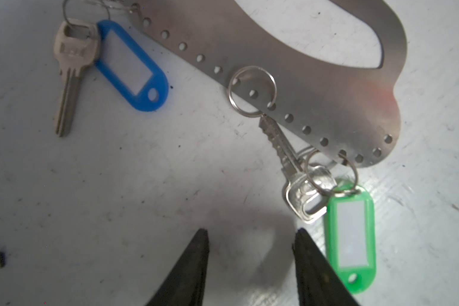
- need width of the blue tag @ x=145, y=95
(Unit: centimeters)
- around 2.2 centimetres
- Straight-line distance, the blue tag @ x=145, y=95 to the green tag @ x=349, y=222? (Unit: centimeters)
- around 11.5 centimetres
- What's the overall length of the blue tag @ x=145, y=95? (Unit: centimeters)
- around 4.4 centimetres
